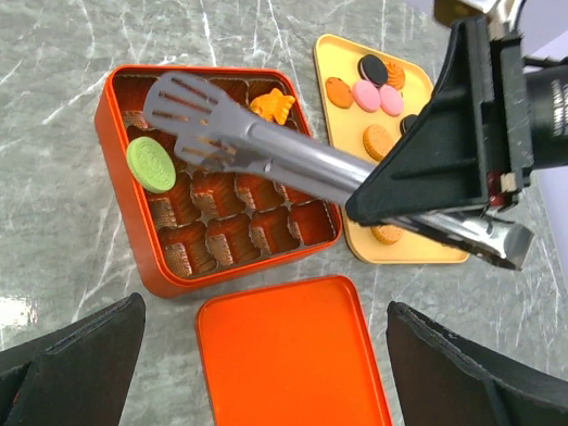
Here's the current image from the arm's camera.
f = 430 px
> Of the two upright gridlines in a rule-of-thirds overlay, which one, left or right, is more distant from the green cookie?
(A) left (B) right
(B)
> Counting everything to the gripper's left as seen by the camera, is the green cookie one of the things counted?
(A) no (B) yes
(B)
